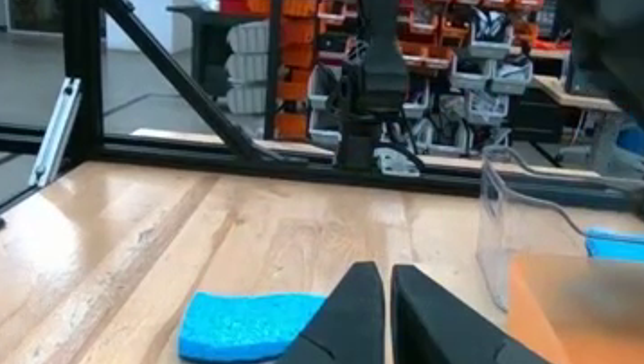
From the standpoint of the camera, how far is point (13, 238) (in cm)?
53.5

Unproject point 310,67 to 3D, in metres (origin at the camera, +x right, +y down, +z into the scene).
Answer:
(-0.043, -0.424, 2.178)

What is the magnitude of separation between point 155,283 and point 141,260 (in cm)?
4.6

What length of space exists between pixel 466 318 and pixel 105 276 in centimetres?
45.5

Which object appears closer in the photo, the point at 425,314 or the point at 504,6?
the point at 425,314

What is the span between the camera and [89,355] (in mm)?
381

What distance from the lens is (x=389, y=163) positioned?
31.81 inches

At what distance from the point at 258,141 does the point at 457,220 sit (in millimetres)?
312

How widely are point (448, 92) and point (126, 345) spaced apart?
194.9 cm

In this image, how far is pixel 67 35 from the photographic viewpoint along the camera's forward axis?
2.348 feet

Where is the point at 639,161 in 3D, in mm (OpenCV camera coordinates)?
(1552, -101, 2822)

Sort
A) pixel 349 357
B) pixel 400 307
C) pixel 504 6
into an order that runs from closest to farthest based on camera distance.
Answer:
pixel 349 357 → pixel 400 307 → pixel 504 6

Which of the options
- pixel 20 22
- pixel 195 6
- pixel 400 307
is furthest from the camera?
pixel 20 22

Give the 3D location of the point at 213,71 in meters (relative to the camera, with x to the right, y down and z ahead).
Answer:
(-0.417, -0.424, 2.254)

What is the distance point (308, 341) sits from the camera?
0.238ft

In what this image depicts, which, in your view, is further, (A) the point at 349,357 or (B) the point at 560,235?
(B) the point at 560,235

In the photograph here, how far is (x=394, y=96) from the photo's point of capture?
731 mm

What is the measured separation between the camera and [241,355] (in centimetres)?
38.7

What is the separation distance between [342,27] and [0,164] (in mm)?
1573

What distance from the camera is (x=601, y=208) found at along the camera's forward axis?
2.431 feet

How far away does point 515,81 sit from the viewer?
2.094 m

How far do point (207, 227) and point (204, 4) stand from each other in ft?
7.061
